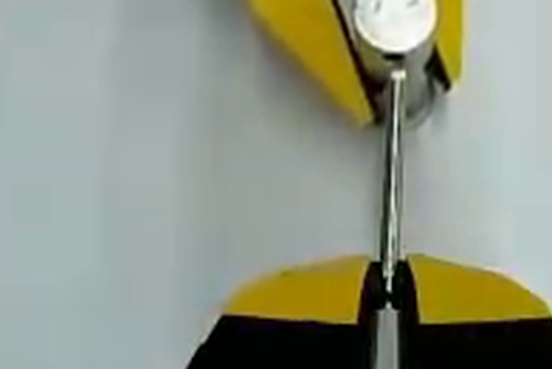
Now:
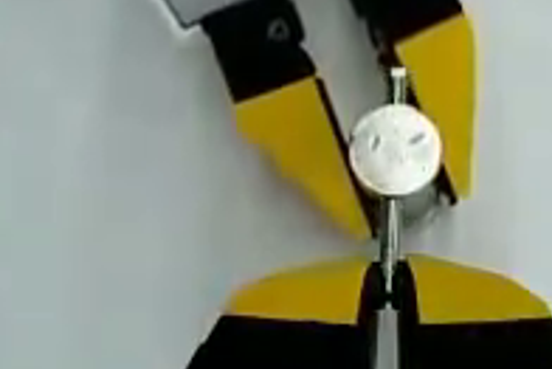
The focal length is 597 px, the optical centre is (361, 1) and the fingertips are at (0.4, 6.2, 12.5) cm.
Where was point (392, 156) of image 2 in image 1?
[392, 17]
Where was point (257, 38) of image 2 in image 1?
out of view
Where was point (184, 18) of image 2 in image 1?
out of view
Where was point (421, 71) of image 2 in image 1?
out of view
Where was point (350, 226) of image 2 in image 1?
[352, 107]
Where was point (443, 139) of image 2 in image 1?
[437, 6]
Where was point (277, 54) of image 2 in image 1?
out of view
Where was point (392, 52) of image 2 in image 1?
out of view
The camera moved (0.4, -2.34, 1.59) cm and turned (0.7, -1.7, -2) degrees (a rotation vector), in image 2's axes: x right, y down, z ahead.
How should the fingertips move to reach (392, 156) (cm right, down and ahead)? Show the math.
In image 1: (392, 17)
Lens distortion: small
Without the rotation = (392, 17) rotated by (-0.7, 1.7, 2) degrees = (409, 26)
Disparity in y = 26 - 156 = -130 px
Pixels from centre = 26 - 1 = 25 px
Depth = (focal length * move down - pixels from centre * move ahead) / disparity = (597 * (-2.34) - 25 * 1.59) / (-130) = (-1396.98 - 39.75) / (-130) = -1436.73 / (-130) = 11.1 cm
Right of the camera = (x - centre x) * depth / focal length = (392 - 361) * 11.1 / 597 = 0.6 cm
Down from the camera = (y - centre y) * depth / focal length = (156 - 1) * 11.1 / 597 = 2.9 cm
From the fingertips = (right, down, depth) - fingertips = (0.6, 2.9, 11.1) - (0.4, 6.2, 12.5) = (0.2, -3.3, -1.4) cm
If I closed now, would that point be between the fingertips? no
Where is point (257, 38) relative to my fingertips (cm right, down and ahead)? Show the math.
In image 1: out of view, so can't triangulate
Depth by eye ≈ 13.9 cm
Right of the camera = (x - centre x) * depth / focal length = (257 - 361) * 13.9 / 597 = -2.4 cm
Down from the camera = (y - centre y) * depth / focal length = (38 - 1) * 13.9 / 597 = 0.9 cm
From the fingertips = (right, down, depth) - fingertips = (-2.4, 0.9, 13.9) - (0.4, 6.2, 12.5) = (-2.8, -5.3, 1.4) cm
If I closed now, would that point be between the fingertips? no
